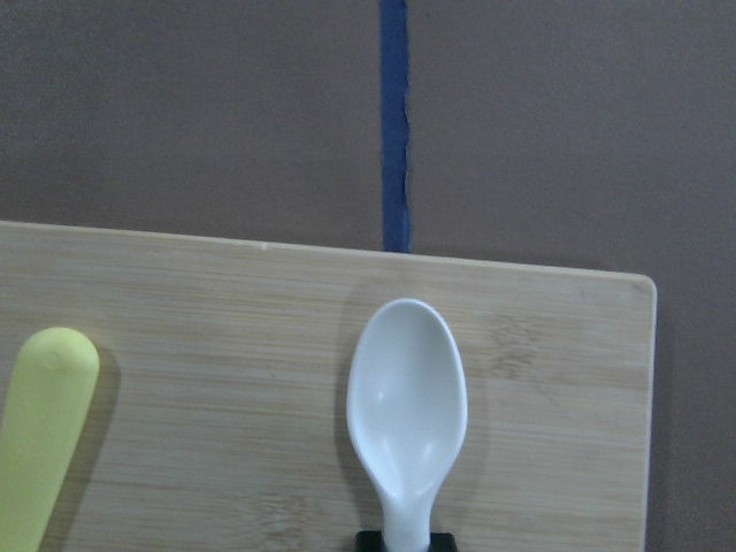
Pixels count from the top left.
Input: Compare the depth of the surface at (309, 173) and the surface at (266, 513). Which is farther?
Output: The surface at (309, 173).
